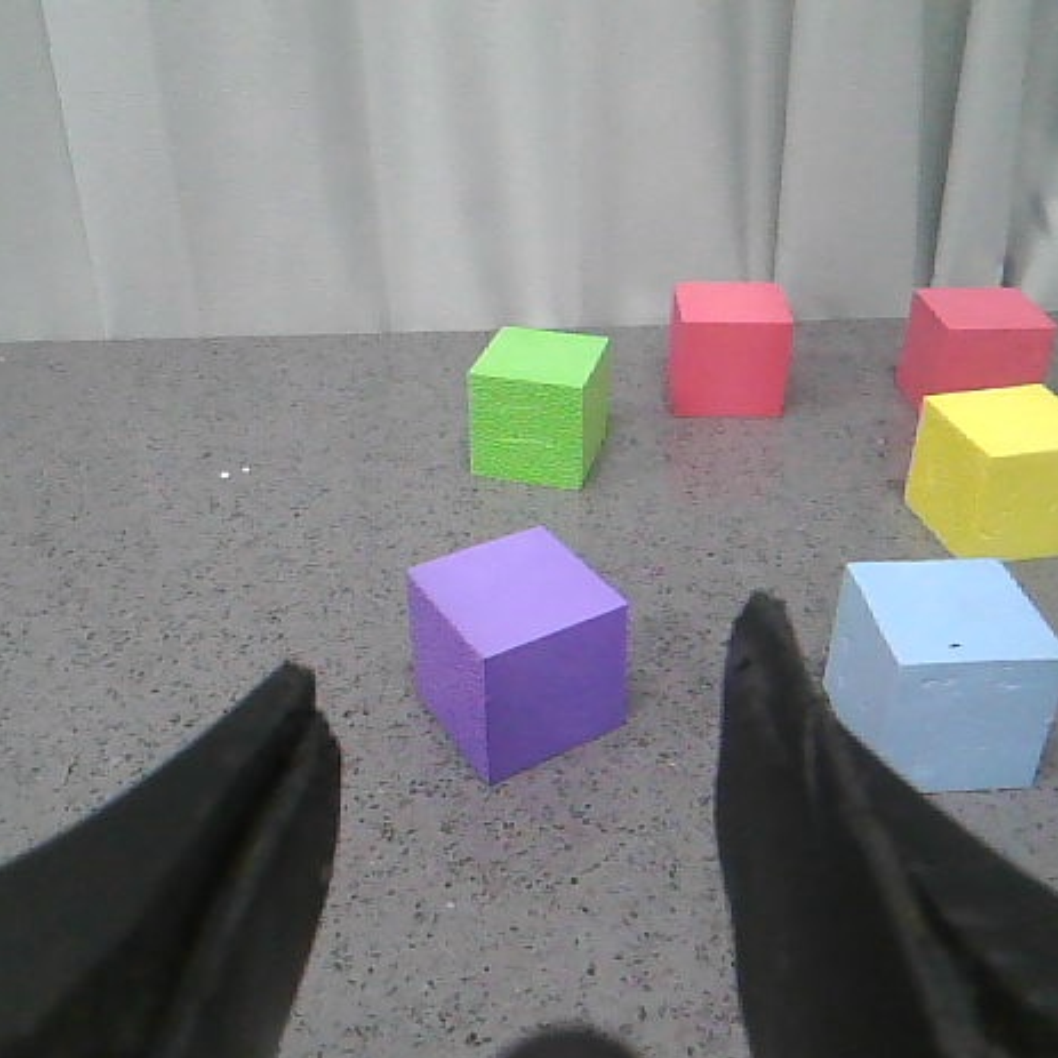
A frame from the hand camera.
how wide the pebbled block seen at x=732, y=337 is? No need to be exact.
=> Somewhere near 7 cm.
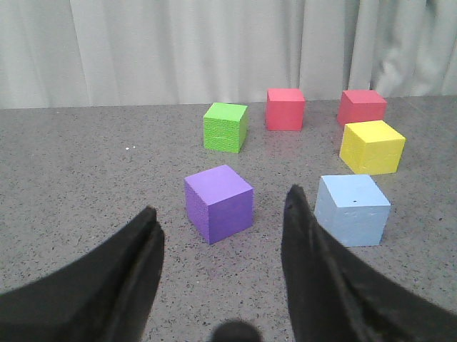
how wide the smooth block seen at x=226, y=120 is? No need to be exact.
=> Somewhere near 8 cm.
